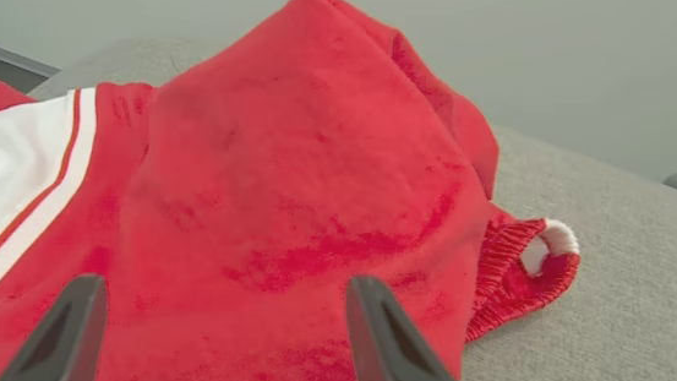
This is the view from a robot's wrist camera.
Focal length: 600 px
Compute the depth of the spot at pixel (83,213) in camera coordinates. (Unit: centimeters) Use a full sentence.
In camera coordinates, the spot at pixel (83,213) has a depth of 24.2 cm.
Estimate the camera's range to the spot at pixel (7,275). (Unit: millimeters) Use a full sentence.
The spot at pixel (7,275) appears at a camera distance of 202 mm.
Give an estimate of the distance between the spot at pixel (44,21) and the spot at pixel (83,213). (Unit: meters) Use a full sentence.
distance from the spot at pixel (44,21) to the spot at pixel (83,213) is roughly 0.688 m
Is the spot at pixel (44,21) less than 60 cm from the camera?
no
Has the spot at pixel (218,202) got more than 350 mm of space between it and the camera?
no
